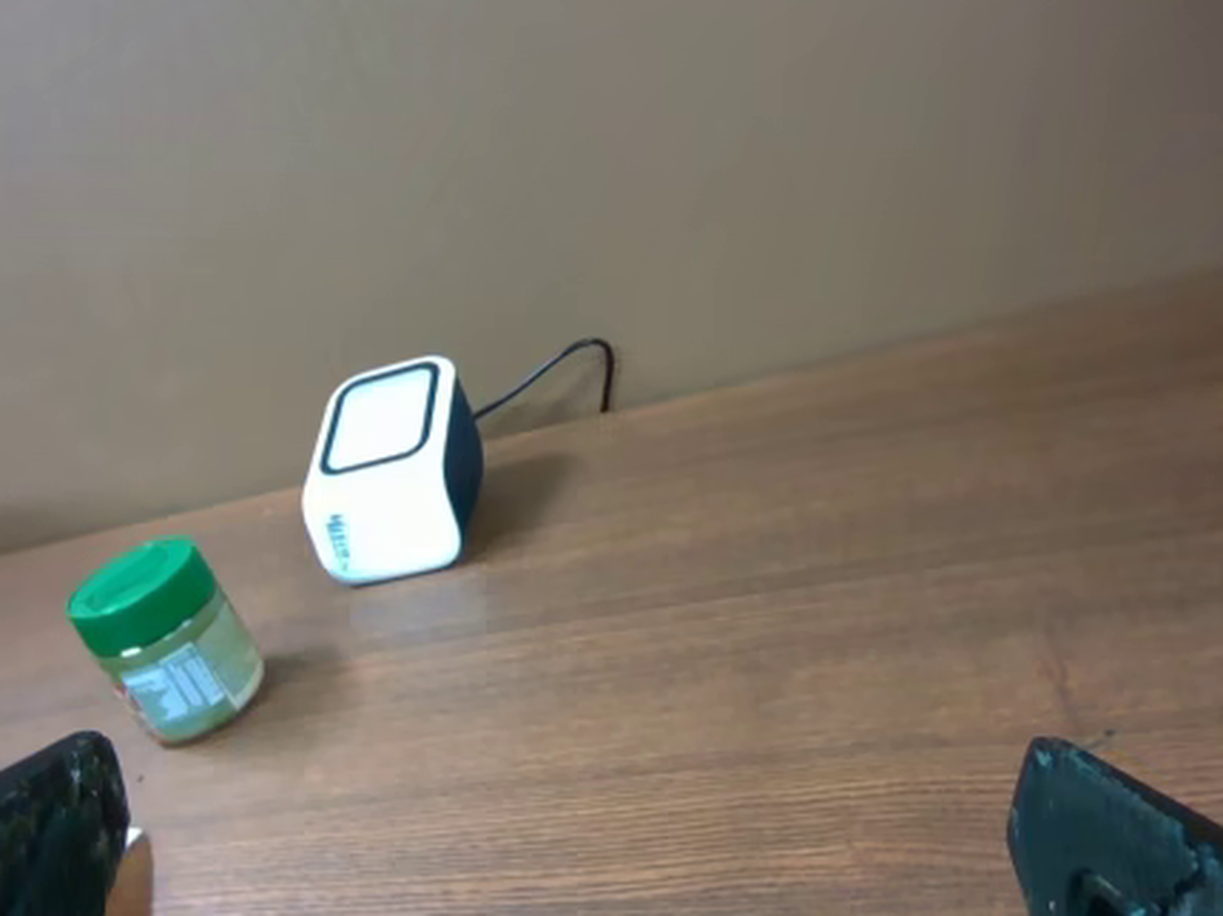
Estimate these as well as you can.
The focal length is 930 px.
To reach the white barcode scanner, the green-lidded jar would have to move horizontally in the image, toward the right.
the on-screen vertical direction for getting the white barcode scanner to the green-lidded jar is down
